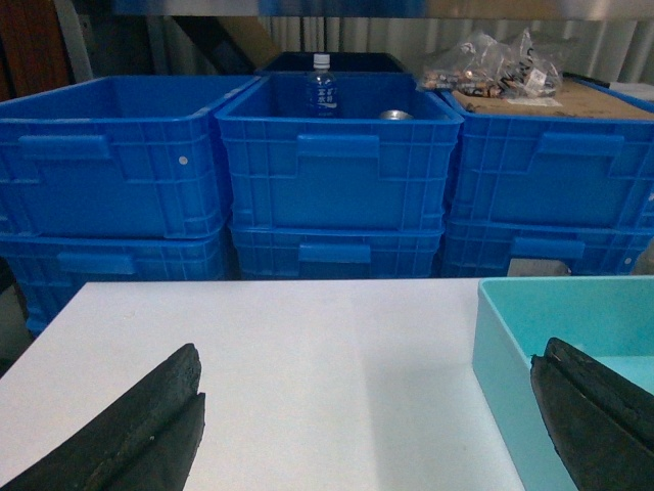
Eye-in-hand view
- Compare the depth of the point at (518, 50) and the point at (150, 195). Which is farther?
- The point at (518, 50) is the farther one.
- What depth does the camera see the point at (572, 459) at?
- I'd say 3.6 inches.
- What's the distance from my viewpoint to the point at (621, 169)?
- It's 22.5 inches away.
- please estimate depth for the point at (450, 323)
- That's 19.7 inches.
- How far does the point at (218, 232) lie from the point of view of this shot?
- The depth is 22.8 inches.
- how about the point at (105, 240), is it farther than 9.1 inches from the camera
Return a boolean.
- true
